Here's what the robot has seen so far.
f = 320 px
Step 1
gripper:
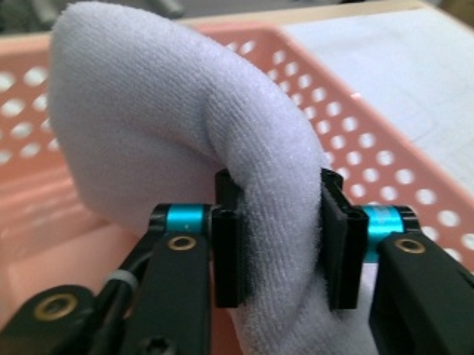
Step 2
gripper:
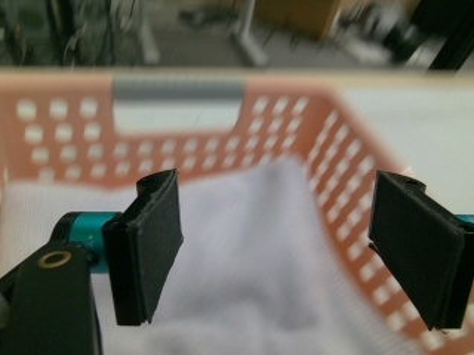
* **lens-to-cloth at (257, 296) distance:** 20.1 centimetres
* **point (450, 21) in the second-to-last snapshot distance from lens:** 58.8 centimetres
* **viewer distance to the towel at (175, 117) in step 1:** 9.3 centimetres
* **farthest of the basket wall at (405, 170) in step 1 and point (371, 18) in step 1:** Point (371, 18) in step 1
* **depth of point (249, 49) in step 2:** 180.1 centimetres
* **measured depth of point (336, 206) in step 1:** 7.9 centimetres
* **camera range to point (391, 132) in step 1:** 18.2 centimetres
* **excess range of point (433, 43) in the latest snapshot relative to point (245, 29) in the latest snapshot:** 49.9 centimetres
